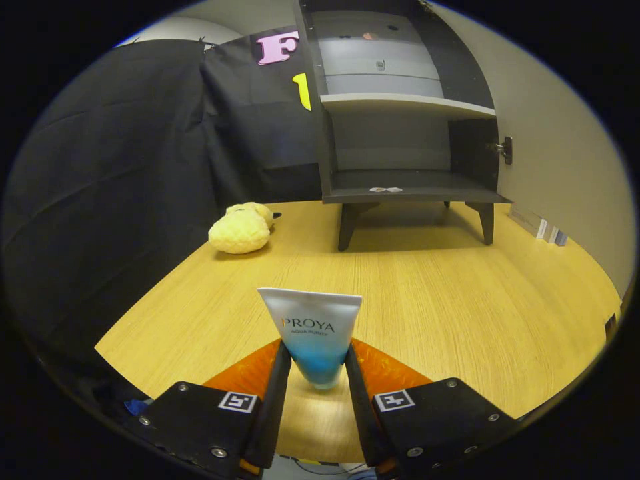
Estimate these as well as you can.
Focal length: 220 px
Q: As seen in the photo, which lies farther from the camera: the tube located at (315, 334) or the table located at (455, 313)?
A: The table
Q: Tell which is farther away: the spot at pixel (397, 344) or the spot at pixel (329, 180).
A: The spot at pixel (329, 180)
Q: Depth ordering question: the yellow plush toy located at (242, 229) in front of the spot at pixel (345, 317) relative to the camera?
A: No
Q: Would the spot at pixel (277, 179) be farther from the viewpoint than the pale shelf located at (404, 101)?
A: Yes
